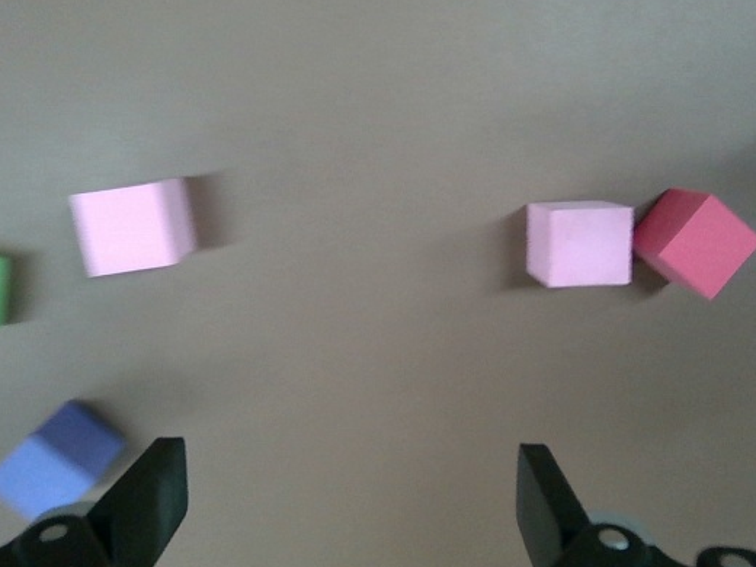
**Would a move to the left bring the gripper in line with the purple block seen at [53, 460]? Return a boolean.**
true

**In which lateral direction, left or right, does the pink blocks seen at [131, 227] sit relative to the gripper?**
left

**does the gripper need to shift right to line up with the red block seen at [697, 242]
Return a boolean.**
true

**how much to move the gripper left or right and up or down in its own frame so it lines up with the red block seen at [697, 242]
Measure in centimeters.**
24.8 to the right / 5.1 up

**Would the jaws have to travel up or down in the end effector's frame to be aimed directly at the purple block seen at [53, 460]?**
down

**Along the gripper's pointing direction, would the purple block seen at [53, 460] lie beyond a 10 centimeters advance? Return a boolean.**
true

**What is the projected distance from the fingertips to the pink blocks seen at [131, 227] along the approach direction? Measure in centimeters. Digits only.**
24.2

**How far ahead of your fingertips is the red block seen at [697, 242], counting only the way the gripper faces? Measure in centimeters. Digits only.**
27.5

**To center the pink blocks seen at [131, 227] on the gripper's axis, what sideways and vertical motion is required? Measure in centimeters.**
17.3 to the left / 6.3 up

